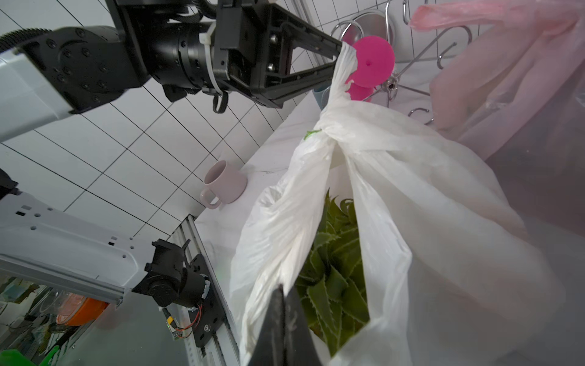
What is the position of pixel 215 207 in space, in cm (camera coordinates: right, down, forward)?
(-20.8, 6.9, 62.0)

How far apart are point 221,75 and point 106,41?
10.9 centimetres

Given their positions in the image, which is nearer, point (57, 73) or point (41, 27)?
point (57, 73)

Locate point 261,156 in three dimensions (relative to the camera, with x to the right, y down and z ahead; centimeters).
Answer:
(-8.0, -8.3, 69.9)

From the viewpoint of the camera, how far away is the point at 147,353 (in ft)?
1.48

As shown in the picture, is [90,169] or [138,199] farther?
[138,199]

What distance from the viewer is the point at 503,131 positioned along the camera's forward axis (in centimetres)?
22.6

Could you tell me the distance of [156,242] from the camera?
1.234 feet

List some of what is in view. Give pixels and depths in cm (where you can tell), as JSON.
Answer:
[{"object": "mauve mug", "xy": [224, 184], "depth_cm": 57.6}, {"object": "twist", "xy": [310, 133]}, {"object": "pink disc", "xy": [374, 63]}]

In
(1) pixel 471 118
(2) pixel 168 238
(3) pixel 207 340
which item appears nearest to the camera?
(1) pixel 471 118

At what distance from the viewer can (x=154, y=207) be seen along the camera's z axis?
24.63 inches

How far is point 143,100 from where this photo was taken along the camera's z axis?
539 millimetres

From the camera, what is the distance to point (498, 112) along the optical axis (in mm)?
227

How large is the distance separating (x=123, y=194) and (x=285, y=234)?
65.2cm

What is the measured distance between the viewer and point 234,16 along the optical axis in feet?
0.52

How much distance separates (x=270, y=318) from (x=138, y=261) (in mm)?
358

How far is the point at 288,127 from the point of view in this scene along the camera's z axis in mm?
723

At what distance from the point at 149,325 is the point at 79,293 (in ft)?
0.79
